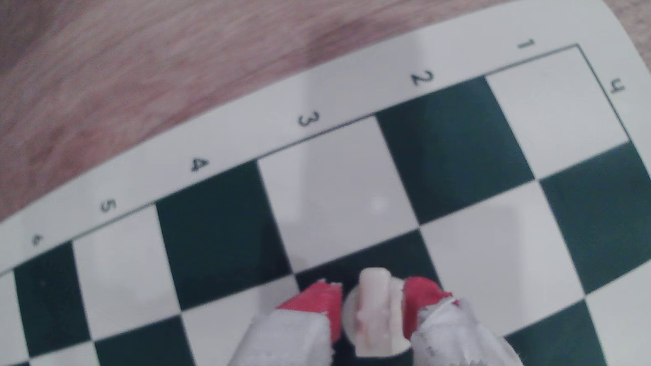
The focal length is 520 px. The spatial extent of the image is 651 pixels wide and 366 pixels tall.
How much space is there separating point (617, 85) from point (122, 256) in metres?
0.174

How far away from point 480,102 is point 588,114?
36mm

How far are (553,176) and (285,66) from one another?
92 millimetres

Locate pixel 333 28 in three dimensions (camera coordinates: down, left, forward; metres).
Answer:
(-0.053, -0.002, 0.167)

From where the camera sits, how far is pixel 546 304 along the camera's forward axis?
127 mm

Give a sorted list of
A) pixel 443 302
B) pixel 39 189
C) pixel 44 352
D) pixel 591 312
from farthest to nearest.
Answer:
pixel 39 189, pixel 44 352, pixel 591 312, pixel 443 302

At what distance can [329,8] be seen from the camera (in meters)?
0.171

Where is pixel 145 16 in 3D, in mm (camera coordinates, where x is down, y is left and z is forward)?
(-68, 75, 187)

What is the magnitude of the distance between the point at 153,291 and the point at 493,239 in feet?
0.338

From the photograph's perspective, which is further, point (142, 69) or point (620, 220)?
point (142, 69)

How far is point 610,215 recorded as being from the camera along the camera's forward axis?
0.131 metres

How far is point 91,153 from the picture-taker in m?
0.170

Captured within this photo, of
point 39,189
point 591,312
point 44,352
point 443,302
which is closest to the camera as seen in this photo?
point 443,302

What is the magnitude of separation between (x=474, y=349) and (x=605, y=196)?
7.8cm

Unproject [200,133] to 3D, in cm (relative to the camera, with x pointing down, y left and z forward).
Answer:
(-1.6, 4.1, 16.3)

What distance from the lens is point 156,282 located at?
0.149 meters

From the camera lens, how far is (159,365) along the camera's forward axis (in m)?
0.140

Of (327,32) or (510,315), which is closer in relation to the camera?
(510,315)

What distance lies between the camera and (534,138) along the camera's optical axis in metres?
0.143

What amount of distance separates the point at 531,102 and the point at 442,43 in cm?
3.5

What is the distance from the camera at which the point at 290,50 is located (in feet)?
0.549

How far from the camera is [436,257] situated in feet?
0.450

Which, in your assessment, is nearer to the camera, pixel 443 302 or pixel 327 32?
pixel 443 302
